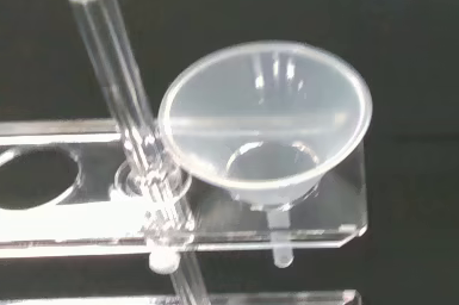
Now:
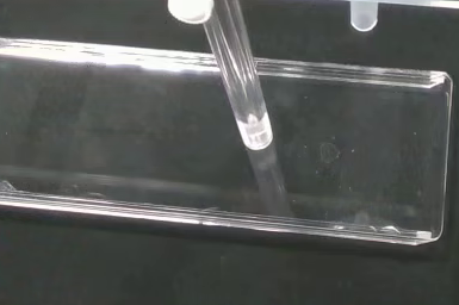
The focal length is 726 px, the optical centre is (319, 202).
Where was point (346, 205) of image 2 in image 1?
out of view
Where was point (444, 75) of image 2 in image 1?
[354, 293]
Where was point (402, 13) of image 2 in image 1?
[317, 250]
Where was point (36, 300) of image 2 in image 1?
out of view
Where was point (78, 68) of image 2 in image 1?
out of view
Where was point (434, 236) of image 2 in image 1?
out of view
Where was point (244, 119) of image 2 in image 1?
out of view
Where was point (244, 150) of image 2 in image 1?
out of view
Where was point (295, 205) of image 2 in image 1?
out of view
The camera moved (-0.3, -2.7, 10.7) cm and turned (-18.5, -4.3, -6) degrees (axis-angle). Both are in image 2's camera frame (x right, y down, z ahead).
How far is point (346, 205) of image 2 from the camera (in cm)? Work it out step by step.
Match in image 1: out of view, so can't triangulate
Depth by eye ≈ 36.6 cm
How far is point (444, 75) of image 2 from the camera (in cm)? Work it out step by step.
Match in image 1: (354, 293)
Lens distortion: small
With the camera's turn undone = (354, 293) rotated by (18.5, 4.3, 6) degrees = (413, 63)
Disparity in x = 413 − 444 = -31 px
Pixels from centre = 413 − 319 = 94 px
Depth = (focal length × move right − pixels from centre × move ahead) ÷ disparity = (726 × (-0.3) − 94 × 10.7) ÷ (-31) = (-217.8 − 1005.8) ÷ (-31) = -1223.6 ÷ (-31) = 39.5 cm
